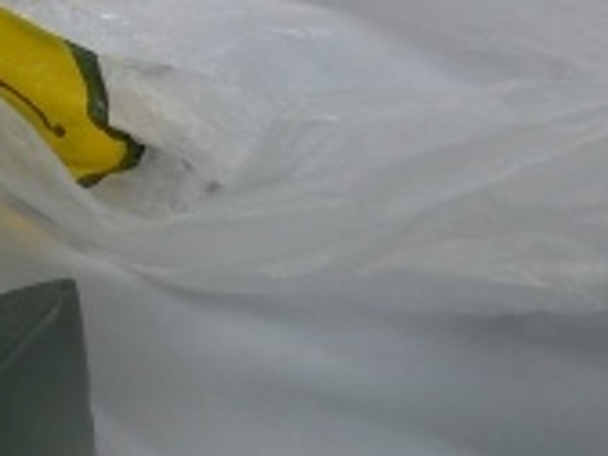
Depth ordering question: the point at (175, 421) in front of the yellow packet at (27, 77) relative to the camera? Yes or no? Yes.
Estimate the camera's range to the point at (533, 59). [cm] 26
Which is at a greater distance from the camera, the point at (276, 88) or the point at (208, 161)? point at (276, 88)
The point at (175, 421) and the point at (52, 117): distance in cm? 10
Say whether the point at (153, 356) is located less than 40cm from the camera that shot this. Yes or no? Yes.
